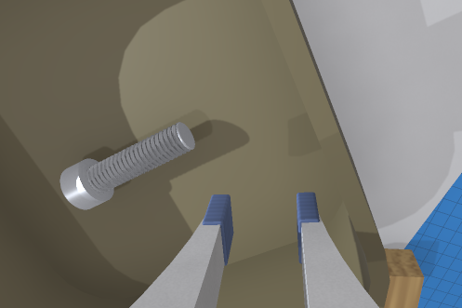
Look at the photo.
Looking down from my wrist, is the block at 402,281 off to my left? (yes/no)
No.
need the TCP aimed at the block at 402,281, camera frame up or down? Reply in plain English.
Should be down.
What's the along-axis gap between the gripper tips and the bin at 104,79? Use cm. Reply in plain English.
Around 6.0 cm to go.
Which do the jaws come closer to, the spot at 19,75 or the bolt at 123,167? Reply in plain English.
It's the bolt at 123,167.
